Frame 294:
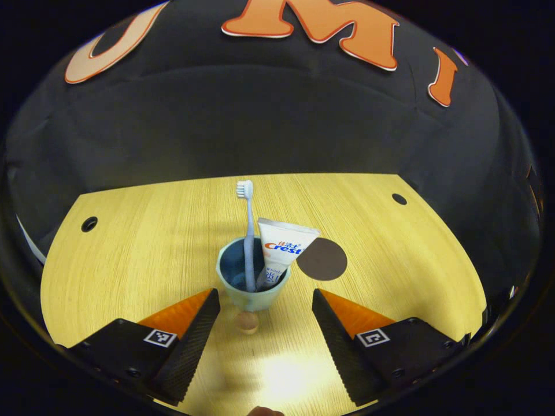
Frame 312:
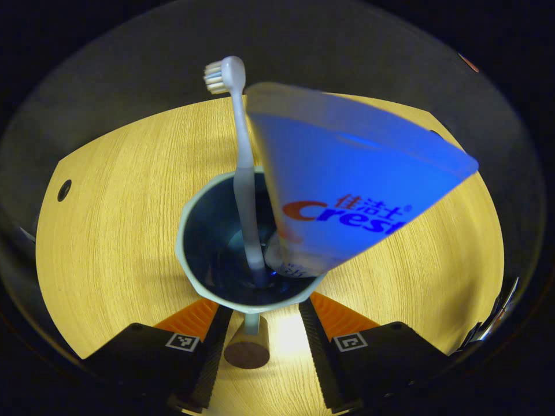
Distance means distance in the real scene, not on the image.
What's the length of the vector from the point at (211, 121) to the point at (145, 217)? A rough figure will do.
about 10 in
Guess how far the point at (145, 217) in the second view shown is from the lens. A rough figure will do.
about 9 in
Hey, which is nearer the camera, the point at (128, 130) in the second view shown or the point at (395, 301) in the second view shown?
the point at (395, 301) in the second view shown
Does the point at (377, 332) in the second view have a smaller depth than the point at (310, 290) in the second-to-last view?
yes
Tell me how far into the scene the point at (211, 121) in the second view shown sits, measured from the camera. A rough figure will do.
about 13 in
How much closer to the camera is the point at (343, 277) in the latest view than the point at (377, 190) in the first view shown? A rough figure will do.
13 in
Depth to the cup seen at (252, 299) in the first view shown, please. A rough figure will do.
about 7 in
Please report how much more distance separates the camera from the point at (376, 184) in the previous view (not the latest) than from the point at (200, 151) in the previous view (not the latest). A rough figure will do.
about 7 in
